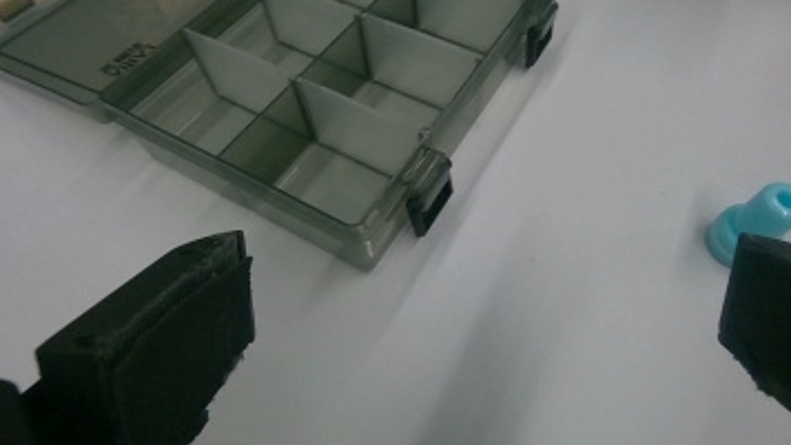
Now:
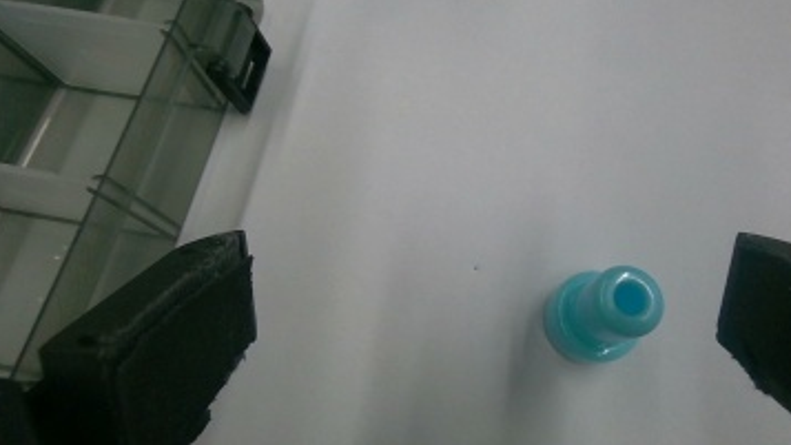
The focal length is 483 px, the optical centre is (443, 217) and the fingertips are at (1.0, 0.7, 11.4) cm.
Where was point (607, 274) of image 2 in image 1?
[768, 188]
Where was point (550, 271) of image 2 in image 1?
[721, 199]
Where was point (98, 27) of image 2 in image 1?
out of view
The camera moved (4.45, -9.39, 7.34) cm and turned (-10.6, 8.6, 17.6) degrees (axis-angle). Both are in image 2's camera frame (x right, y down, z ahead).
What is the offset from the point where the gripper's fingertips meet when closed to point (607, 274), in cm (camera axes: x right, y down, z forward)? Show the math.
Match in image 1: (768, 188)
Lens distortion: small
Corrected for the turn = (768, 188) rotated by (10.6, -8.6, -17.6) degrees = (649, 20)
Shift in y = 20 − 274 = -254 px
Pixels from centre = 20 − 217 = -197 px
Depth = (focal length × move down − pixels from centre × move ahead) ÷ shift = (483 × (-9.39) − (-197) × 7.34) ÷ (-254) = (-4535.37 − (-1445.98)) ÷ (-254) = -3089.39 ÷ (-254) = 12.2 cm
Right of the camera = (x − centre x) × depth ÷ focal length = (607 − 443) × 12.2 ÷ 483 = 4.1 cm
Down from the camera = (y − centre y) × depth ÷ focal length = (274 − 217) × 12.2 ÷ 483 = 1.4 cm
From the fingertips = (right, down, depth) − fingertips = (4.1, 1.4, 12.2) − (1.0, 0.7, 11.4) = (3.1, 0.7, 0.8) cm
Between the fingers? maybe
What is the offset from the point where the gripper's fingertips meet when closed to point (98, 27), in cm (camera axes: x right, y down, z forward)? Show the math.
Match in image 1: out of view, so can't triangulate
Depth ≈ 13.9 cm
Right of the camera ≈ -10.1 cm
Down from the camera ≈ -5.5 cm
From the fingertips = (right, down, depth) − fingertips = (-10.1, -5.5, 13.9) − (1.0, 0.7, 11.4) = (-11.1, -6.2, 2.5) cm
Between the fingers? no
